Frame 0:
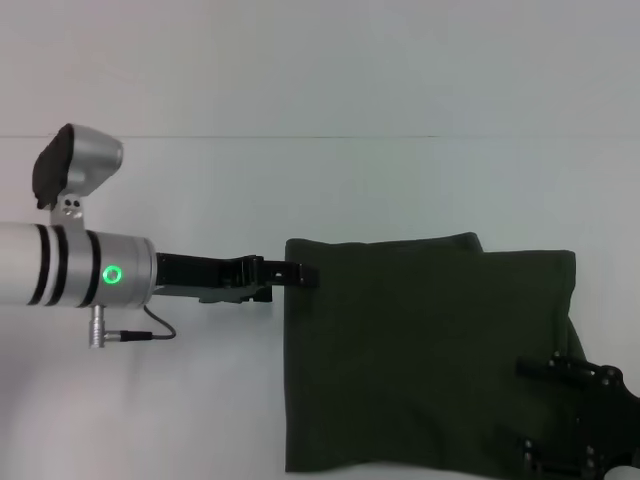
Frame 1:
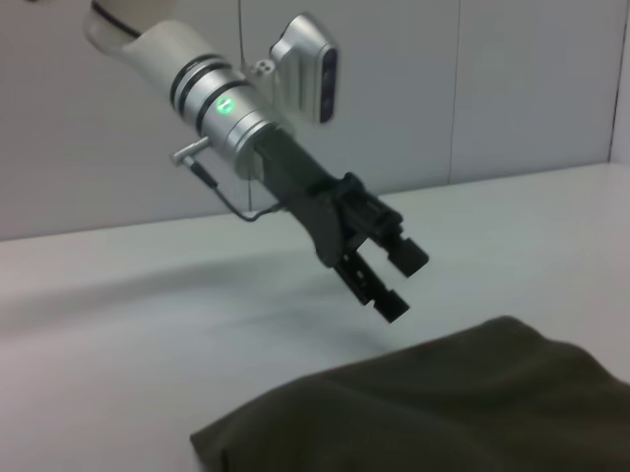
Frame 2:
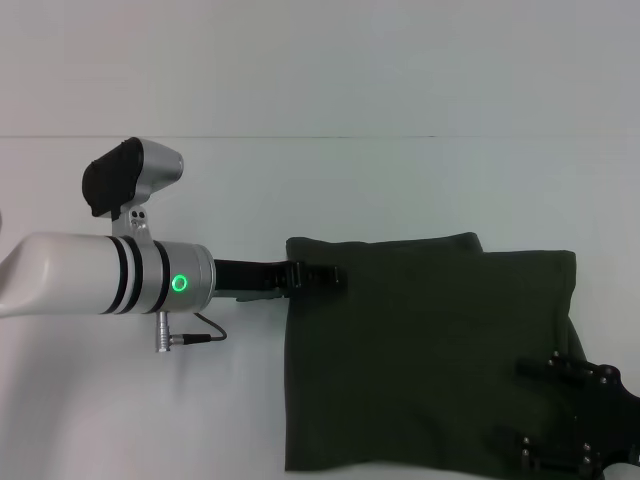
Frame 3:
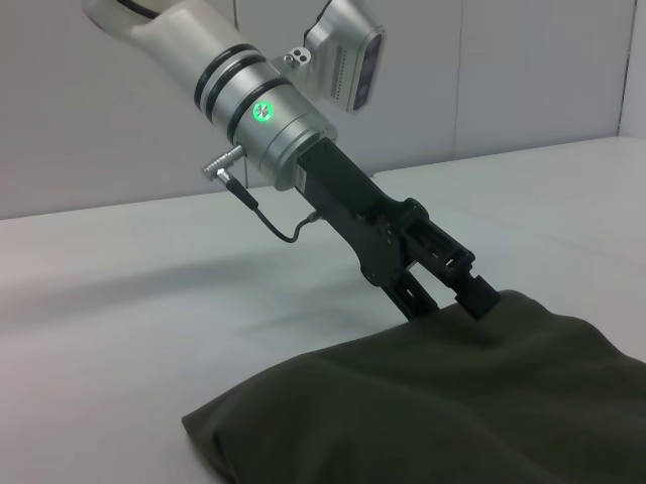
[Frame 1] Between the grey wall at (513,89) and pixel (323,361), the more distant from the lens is the grey wall at (513,89).
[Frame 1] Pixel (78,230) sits 83.8 cm from the camera.
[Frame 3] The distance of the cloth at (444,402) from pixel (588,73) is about 101.4 cm.
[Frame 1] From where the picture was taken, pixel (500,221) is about 84.2 cm away.
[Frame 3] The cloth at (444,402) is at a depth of 34.4 cm.
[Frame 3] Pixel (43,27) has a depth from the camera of 74.9 cm.
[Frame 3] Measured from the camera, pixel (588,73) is 116.7 cm away.
